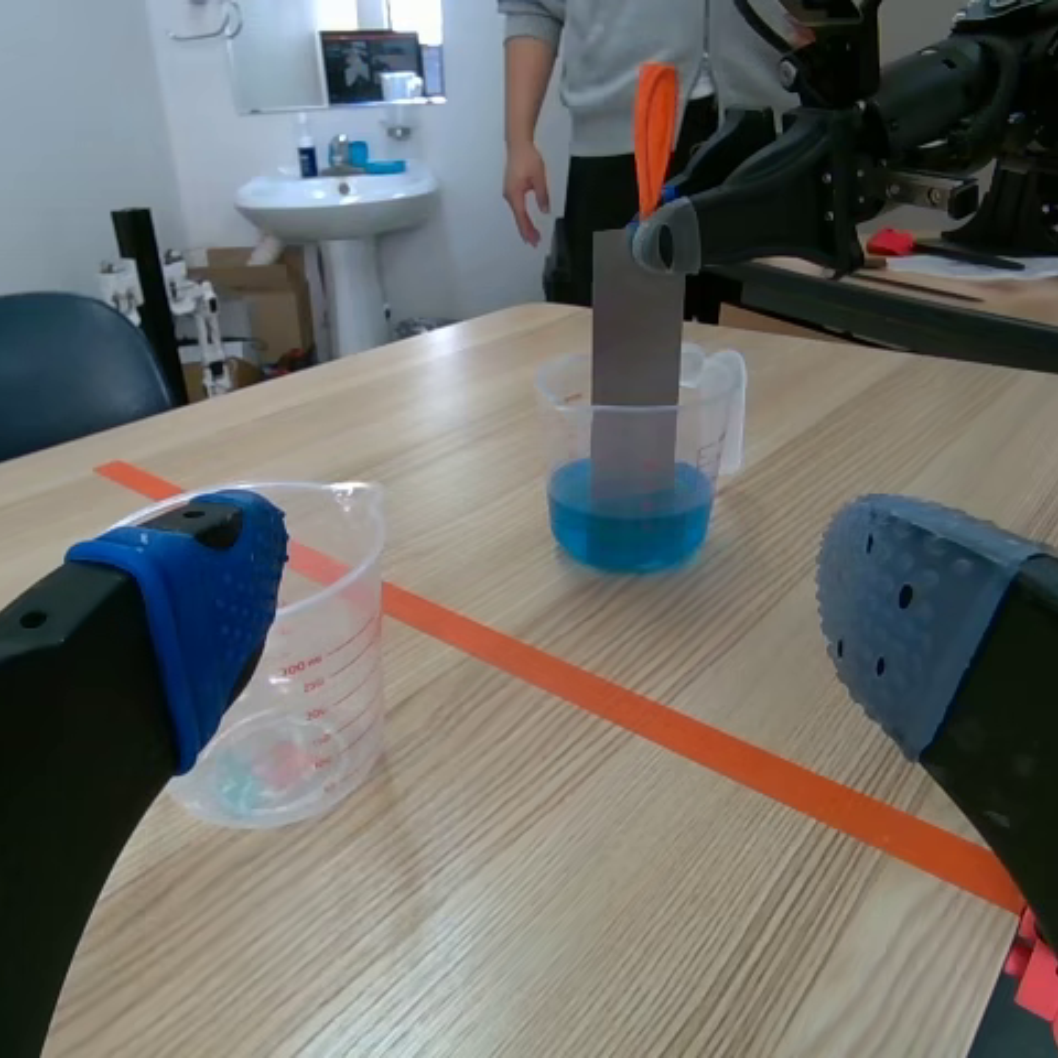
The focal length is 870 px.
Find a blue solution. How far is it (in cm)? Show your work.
Position in the image: (651, 530)
Opposite edges: (552, 513), (709, 520)
Apparent size = sqrt((709 - 552)**2 + (520 - 513)**2) = 157 px
True size ~ 7.3 cm
Distance from the camera = focal length * true size / apparent size = 870 * 7.3 / 157 = 40.5 cm
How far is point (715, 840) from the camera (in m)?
0.262
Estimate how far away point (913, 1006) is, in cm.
21.1
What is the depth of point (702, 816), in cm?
27.0
